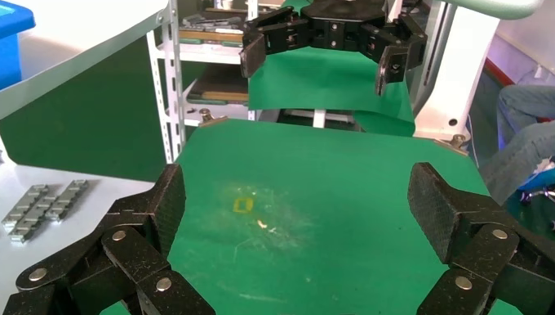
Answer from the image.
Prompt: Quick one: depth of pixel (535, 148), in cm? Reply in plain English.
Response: From where the picture was taken, pixel (535, 148) is about 164.3 cm away.

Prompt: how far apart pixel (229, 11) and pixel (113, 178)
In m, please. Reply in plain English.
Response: The real-world distance between pixel (229, 11) and pixel (113, 178) is approximately 1.448 m.

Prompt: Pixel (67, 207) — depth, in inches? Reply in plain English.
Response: Relative to the camera, pixel (67, 207) sits at a depth of 28.5 in.

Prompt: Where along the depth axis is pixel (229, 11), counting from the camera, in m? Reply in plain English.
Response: The camera is separated from pixel (229, 11) by 1.975 m.

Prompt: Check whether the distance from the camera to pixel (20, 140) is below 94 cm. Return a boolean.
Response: False

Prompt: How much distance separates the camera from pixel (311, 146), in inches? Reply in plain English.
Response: In camera coordinates, pixel (311, 146) has a depth of 30.3 in.

